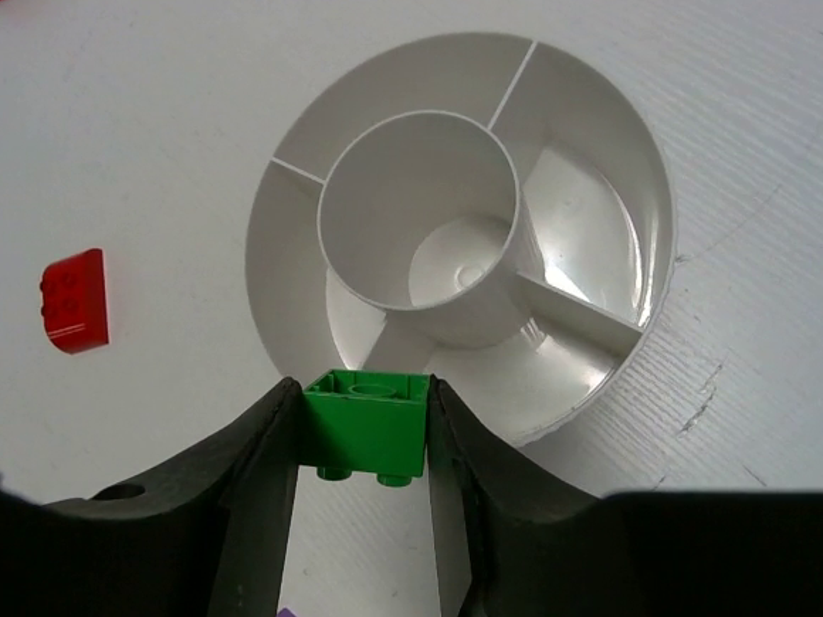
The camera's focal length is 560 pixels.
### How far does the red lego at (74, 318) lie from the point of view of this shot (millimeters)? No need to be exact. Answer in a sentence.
It's about 336 mm away.

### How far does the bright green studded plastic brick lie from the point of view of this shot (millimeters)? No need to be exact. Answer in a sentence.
It's about 134 mm away.

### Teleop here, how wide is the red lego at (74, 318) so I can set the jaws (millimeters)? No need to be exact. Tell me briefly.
Best guess: 36 mm.

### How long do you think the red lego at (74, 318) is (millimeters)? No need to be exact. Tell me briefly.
60 mm or so.

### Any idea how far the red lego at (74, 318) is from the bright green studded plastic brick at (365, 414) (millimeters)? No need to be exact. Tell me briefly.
276 mm or so.

